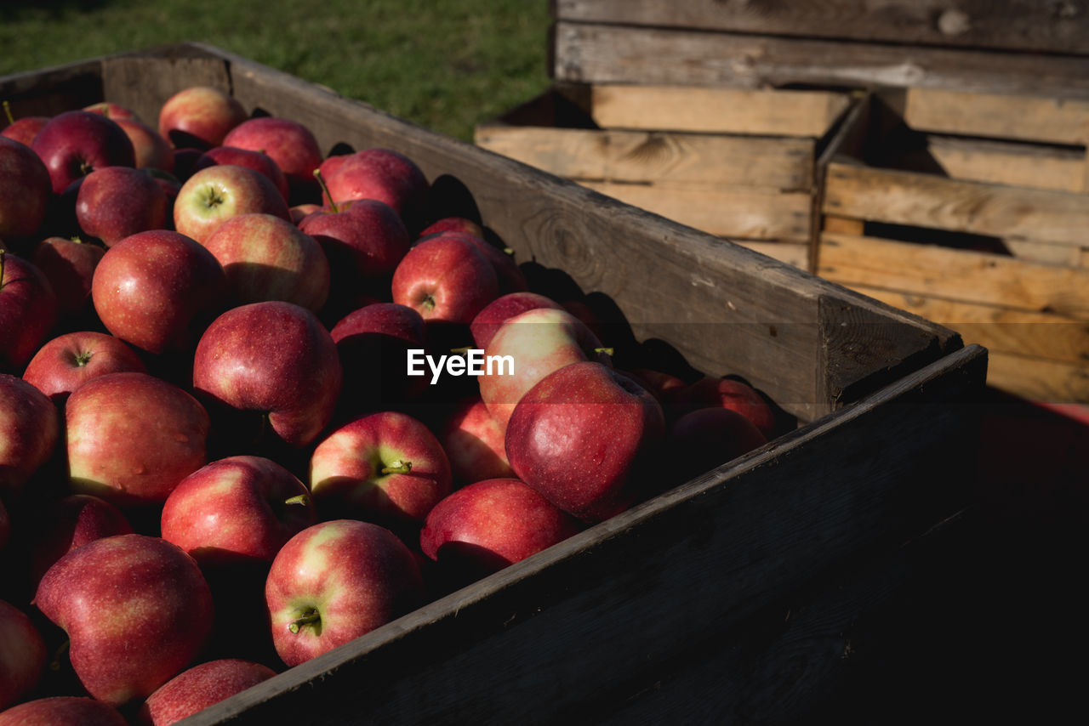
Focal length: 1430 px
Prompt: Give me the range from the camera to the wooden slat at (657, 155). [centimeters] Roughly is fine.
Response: ~181cm

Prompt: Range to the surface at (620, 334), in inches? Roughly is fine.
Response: ~52in

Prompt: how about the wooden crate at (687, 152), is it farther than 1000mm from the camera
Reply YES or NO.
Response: YES

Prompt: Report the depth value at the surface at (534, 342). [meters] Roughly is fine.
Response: ~1.18m

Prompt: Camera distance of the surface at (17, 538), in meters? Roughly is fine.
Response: ~1.07m

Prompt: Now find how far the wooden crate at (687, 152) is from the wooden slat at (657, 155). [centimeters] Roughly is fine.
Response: ~4cm

